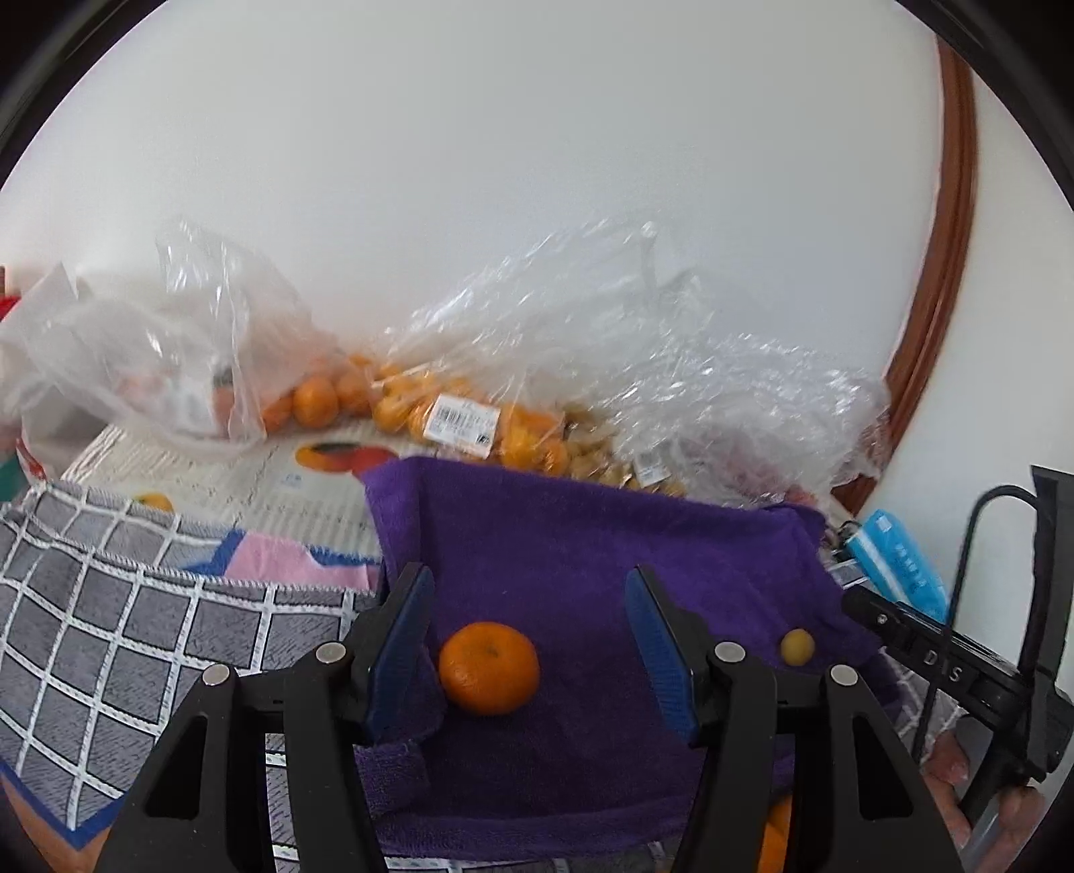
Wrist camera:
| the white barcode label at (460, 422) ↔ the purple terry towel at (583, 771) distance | 24.8 centimeters |
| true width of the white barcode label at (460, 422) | 5.4 centimeters |
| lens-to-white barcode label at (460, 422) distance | 31.1 centimeters |
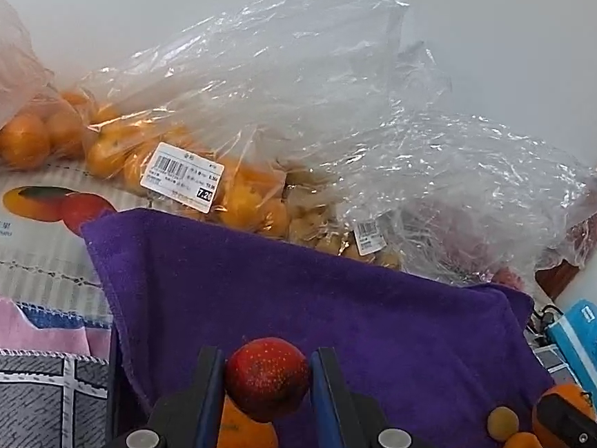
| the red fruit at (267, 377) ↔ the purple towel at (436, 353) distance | 23.2 centimeters |
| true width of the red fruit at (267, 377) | 2.3 centimeters |
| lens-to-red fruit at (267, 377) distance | 10.9 centimeters |
